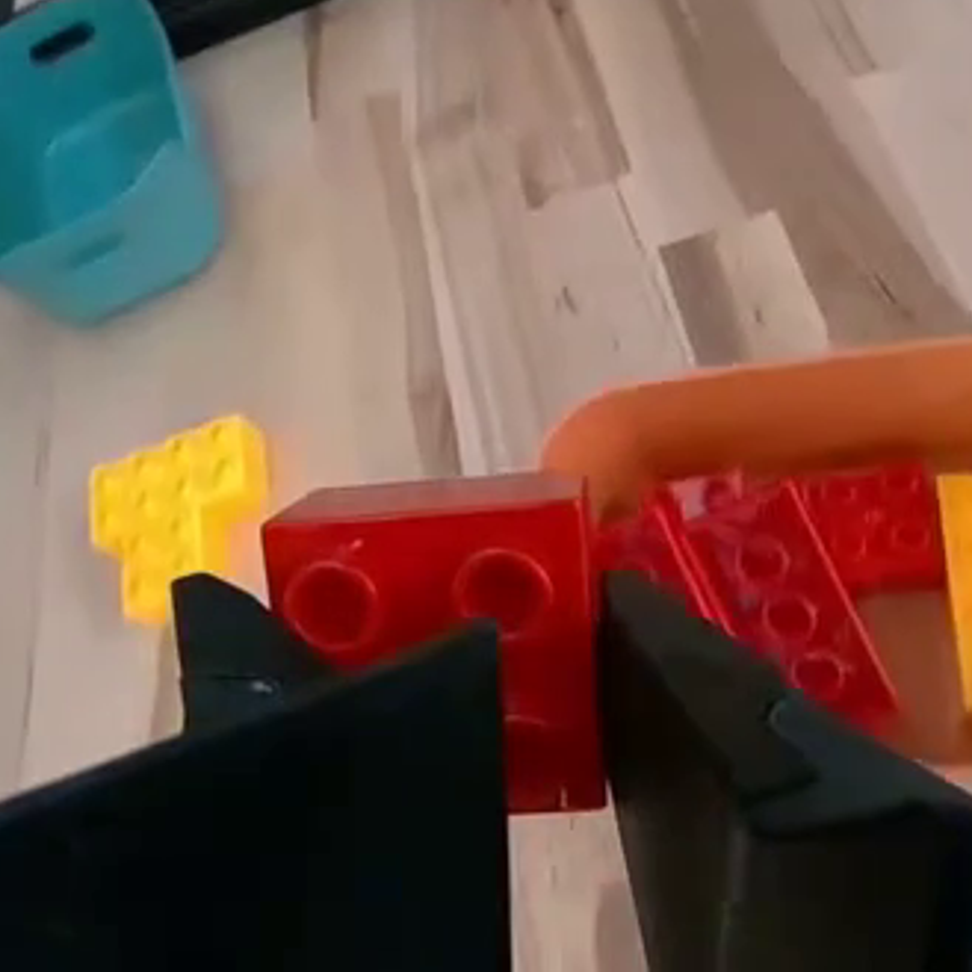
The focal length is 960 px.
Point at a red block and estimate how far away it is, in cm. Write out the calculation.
Position in the image: (873, 503)
Opposite edges: (864, 471), (884, 590)
Size in pixels = √((884 - 864)² + (590 - 471)²) = 121 px
Actual size ≈ 3.4 cm
Distance = focal length × actual size / size in pixels = 960 × 3.4 / 121 = 27.0 cm
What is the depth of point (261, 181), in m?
0.439
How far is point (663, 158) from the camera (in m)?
0.374
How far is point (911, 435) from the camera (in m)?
0.277
